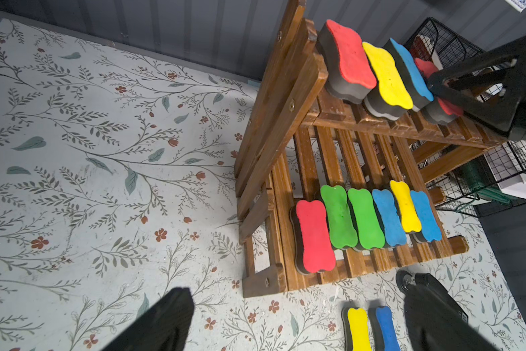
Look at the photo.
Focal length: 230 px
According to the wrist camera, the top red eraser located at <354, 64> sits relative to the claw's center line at 8 centimetres up.
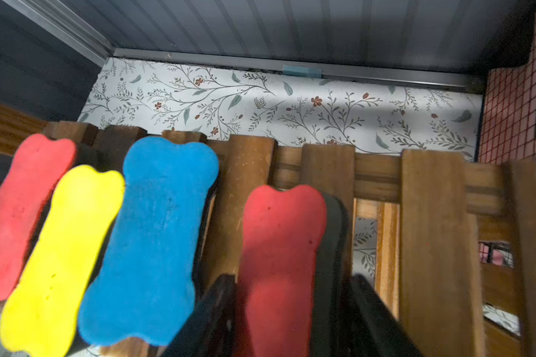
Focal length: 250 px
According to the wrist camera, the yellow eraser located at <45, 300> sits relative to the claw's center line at 1 centimetre down.
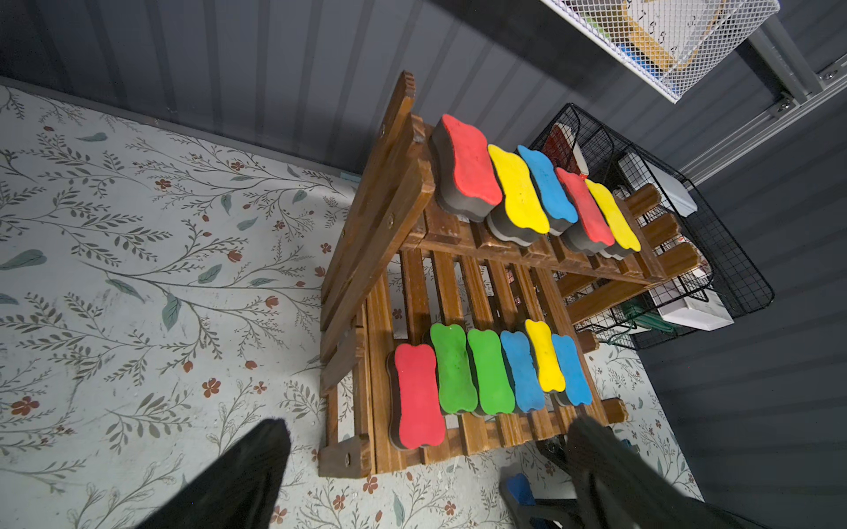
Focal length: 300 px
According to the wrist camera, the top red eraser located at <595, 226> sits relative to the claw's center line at 1 centimetre up.
